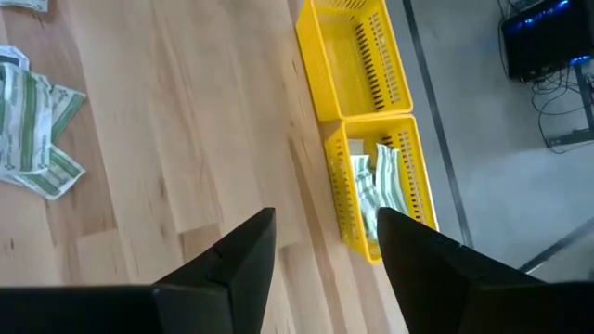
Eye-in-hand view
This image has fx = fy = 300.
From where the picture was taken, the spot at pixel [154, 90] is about 0.28 metres away.
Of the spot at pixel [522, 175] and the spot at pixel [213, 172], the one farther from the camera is the spot at pixel [522, 175].
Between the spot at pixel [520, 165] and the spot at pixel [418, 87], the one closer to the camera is the spot at pixel [418, 87].
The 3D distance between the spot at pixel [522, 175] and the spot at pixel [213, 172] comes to 2.52 metres.
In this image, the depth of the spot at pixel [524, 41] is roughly 2.12 metres.
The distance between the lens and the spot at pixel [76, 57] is 0.26 metres.
